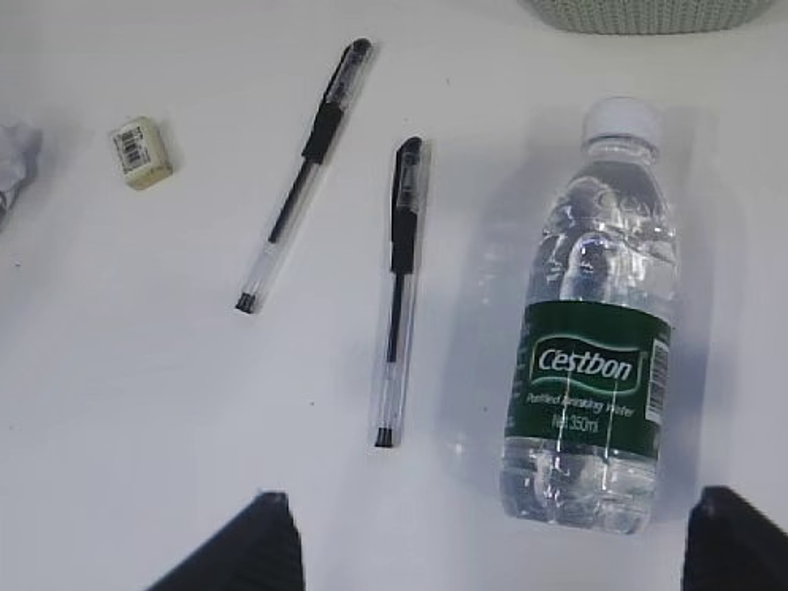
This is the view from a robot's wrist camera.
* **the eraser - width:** 0.9 in
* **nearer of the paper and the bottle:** the bottle
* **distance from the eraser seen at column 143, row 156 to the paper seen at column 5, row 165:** 3.7 in
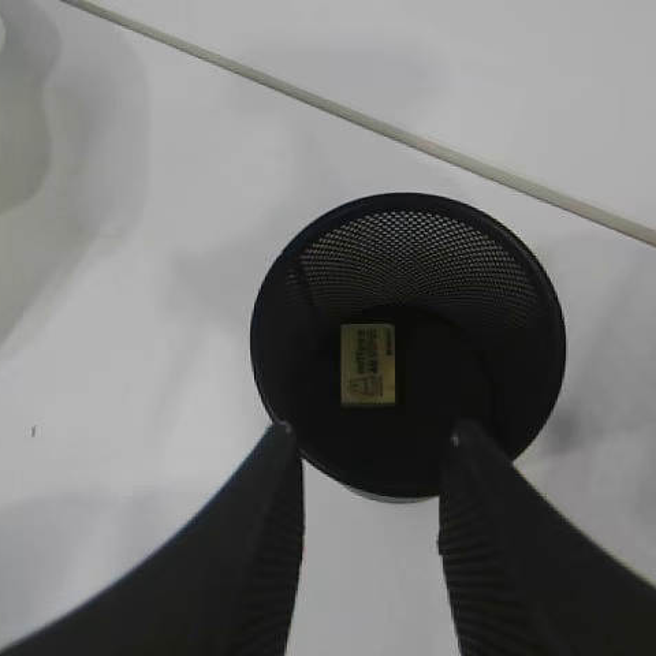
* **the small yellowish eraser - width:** 0.8 in
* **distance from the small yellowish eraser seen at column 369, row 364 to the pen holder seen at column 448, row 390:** 1.4 in
